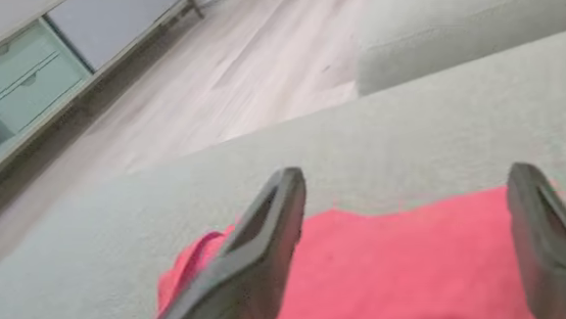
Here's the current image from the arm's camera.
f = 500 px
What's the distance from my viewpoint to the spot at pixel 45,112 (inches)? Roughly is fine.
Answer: 92 in
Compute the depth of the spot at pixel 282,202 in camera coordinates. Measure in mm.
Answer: 98 mm
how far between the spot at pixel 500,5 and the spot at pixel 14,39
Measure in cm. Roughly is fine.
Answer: 222 cm
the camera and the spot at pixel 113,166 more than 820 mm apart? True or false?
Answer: True
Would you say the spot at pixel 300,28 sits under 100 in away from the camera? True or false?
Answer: True
